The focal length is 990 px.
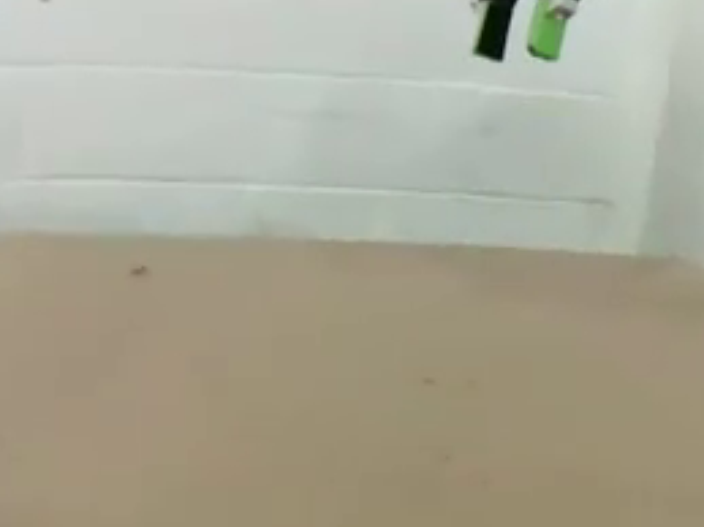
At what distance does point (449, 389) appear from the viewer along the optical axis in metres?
0.54

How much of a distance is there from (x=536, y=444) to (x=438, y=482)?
6.8cm

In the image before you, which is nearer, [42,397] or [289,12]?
[42,397]

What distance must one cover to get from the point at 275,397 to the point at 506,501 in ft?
0.46

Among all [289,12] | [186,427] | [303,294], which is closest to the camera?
[186,427]

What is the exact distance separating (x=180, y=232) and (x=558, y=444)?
4.102 ft

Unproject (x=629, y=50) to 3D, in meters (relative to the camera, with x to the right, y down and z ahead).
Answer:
(0.478, -0.377, 1.645)

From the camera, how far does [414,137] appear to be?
1659mm

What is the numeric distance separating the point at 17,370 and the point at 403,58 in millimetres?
1188

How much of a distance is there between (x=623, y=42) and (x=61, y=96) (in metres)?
0.95

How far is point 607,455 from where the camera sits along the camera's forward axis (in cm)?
49.1

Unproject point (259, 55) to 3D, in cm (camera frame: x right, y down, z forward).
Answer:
(-14.9, -33.8, 156.9)

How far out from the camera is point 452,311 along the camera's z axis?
25.20 inches

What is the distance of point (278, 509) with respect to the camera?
427mm

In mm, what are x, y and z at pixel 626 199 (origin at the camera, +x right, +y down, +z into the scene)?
(501, -123, 1756)

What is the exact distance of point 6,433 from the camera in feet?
1.50

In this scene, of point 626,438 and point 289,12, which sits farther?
point 289,12

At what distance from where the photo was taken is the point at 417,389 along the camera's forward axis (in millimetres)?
537

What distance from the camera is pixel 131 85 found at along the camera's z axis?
5.111 feet

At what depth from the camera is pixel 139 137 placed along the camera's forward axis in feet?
5.23

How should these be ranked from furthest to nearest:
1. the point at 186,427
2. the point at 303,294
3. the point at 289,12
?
the point at 289,12 → the point at 303,294 → the point at 186,427

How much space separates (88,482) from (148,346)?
137mm
